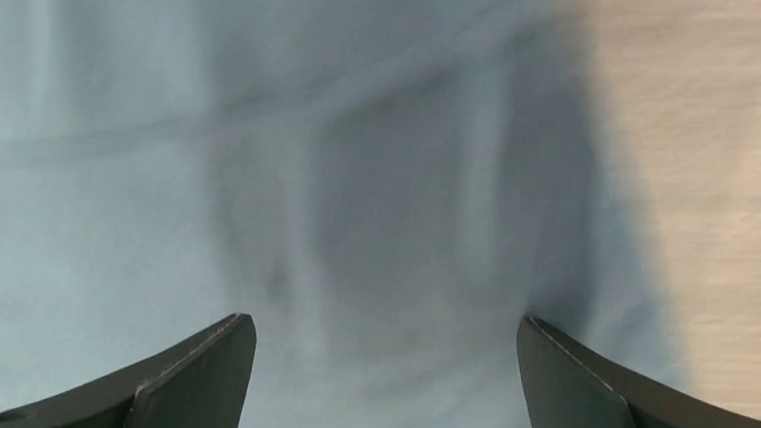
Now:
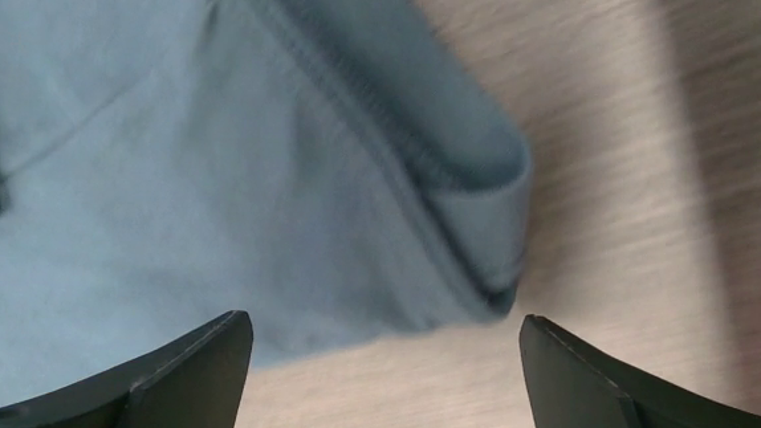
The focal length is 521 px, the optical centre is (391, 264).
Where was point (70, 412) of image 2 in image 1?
on the gripper
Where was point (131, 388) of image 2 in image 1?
on the gripper
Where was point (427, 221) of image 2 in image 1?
out of view
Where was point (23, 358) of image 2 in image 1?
out of view
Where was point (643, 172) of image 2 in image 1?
out of view
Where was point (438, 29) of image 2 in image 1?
out of view
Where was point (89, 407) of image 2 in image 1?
on the gripper
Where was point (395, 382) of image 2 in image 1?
out of view
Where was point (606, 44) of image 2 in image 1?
out of view
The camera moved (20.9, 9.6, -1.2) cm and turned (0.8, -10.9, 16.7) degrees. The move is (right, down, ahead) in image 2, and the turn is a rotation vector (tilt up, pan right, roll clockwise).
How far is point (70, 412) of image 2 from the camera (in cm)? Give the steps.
In image 1: it moves with the camera, so can't triangulate
Depth: about 7.4 cm
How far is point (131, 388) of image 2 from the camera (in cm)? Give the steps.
In image 1: it moves with the camera, so can't triangulate
Depth: about 8.8 cm
